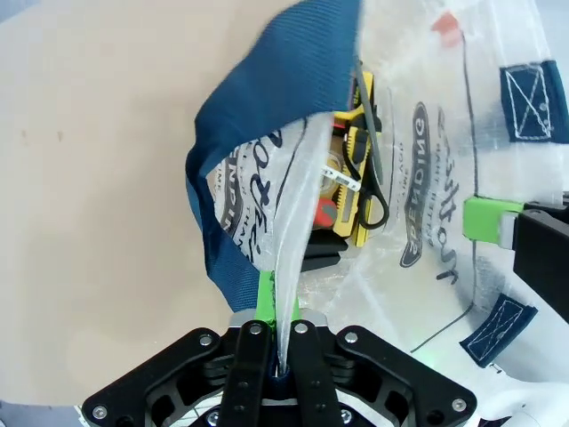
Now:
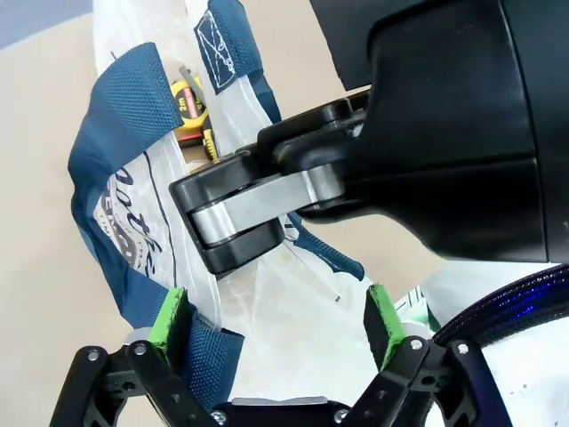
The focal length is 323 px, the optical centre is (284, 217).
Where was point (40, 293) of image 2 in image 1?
[114, 226]
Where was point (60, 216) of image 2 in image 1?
[153, 153]
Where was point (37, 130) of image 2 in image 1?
[145, 60]
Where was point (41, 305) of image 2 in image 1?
[112, 238]
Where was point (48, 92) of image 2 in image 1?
[162, 24]
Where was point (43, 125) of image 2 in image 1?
[151, 57]
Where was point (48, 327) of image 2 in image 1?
[114, 262]
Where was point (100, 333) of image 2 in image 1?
[169, 278]
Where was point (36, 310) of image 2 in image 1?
[106, 243]
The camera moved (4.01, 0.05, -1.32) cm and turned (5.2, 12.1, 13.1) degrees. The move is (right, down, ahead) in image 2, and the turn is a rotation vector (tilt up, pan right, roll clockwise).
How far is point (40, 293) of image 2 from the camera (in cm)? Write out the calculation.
Same point in image 1: (114, 226)
Lens distortion: too large to triangulate
Depth by eye ≈ 31.2 cm
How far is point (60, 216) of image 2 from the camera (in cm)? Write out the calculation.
Same point in image 1: (153, 153)
Lens distortion: too large to triangulate
Depth by eye ≈ 32.0 cm
